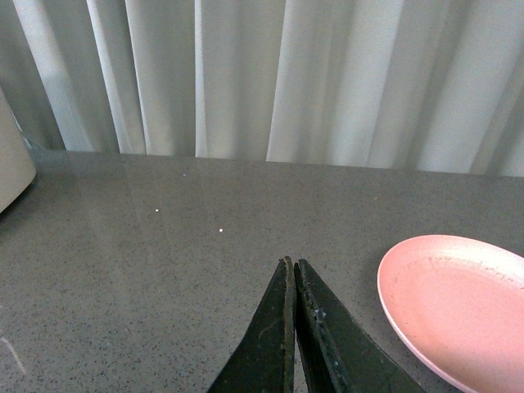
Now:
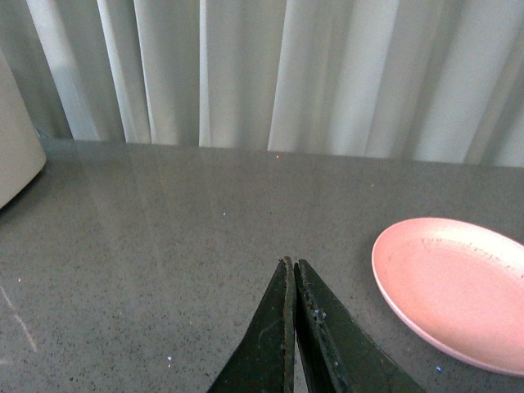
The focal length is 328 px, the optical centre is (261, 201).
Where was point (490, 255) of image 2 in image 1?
[503, 275]
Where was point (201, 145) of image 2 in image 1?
[197, 155]
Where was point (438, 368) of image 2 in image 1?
out of view
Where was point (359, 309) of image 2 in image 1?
hidden
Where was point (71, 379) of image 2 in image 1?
out of view
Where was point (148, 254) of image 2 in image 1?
[140, 276]
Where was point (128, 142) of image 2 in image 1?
[122, 152]
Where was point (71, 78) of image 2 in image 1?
[63, 87]
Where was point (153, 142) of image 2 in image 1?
[148, 152]
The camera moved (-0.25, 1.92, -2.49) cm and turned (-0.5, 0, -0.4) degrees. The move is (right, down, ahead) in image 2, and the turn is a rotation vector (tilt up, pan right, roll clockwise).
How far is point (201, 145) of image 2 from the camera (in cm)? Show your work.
Same point in image 1: (197, 155)
Lens distortion: small
Corrected for the turn = (197, 155) rotated by (0.5, 0, 0.4) degrees = (197, 152)
Shift in y = 152 − 145 = 7 px, too small to triangulate
Depth ≈ 75.3 cm
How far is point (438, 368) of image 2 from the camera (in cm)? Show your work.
Same point in image 1: out of view, so can't triangulate
Depth ≈ 31.0 cm
